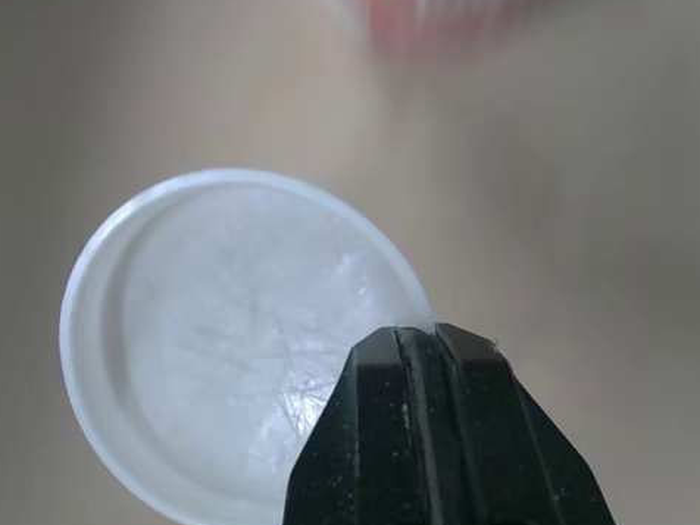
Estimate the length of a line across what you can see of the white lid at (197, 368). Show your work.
Physical span ≈ 6.3 cm
Edges: (118, 478), (325, 194)
Span in pixels = √((325 - 118)² + (478 - 194)²) = 351 px
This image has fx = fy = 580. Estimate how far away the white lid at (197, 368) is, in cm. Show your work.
Distance from the camera = focal length × physical span / span in pixels = 580 × 6.3 / 351 = 10.4 cm
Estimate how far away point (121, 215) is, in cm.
9.8
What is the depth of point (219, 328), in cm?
10.9
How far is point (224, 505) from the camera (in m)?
0.105
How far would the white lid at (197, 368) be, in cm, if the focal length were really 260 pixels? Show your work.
Distance from the camera = focal length × physical span / span in pixels = 260 × 6.3 / 351 = 4.7 cm
